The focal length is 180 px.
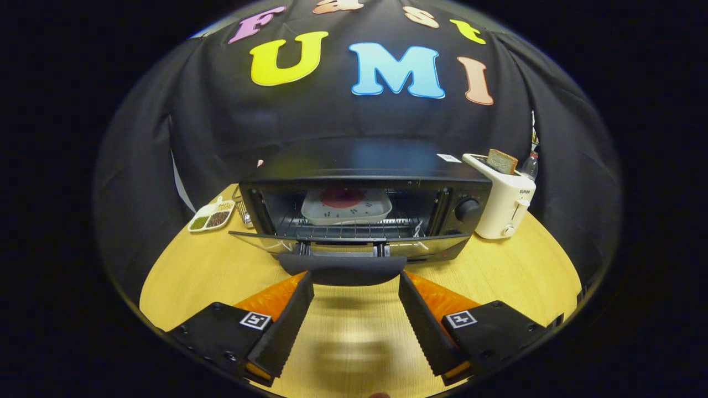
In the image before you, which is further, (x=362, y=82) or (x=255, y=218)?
(x=362, y=82)

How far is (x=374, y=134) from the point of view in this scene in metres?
0.623

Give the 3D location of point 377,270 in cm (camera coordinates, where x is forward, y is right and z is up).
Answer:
(13.6, 1.5, -6.5)

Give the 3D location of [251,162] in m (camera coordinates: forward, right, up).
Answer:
(0.643, -0.460, 0.194)

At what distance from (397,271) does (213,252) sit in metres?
0.395

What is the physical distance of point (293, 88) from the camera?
49.6 cm

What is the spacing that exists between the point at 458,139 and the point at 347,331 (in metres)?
0.812

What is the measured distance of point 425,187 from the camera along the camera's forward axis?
0.574 ft

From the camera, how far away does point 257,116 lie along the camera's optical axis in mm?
538

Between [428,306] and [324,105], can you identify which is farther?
[324,105]

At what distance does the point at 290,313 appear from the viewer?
0.079 metres

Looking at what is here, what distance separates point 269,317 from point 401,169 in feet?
0.623

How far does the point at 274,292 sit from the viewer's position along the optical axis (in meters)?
0.099

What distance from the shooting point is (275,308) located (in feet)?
0.258

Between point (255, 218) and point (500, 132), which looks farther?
point (500, 132)

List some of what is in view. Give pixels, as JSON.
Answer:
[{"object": "white plate", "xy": [347, 206]}, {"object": "bottle", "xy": [530, 165]}, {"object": "black toaster oven", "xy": [365, 190]}, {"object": "white toaster", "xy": [506, 202]}]

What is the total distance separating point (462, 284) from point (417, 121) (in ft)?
2.091

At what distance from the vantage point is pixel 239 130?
0.557 meters
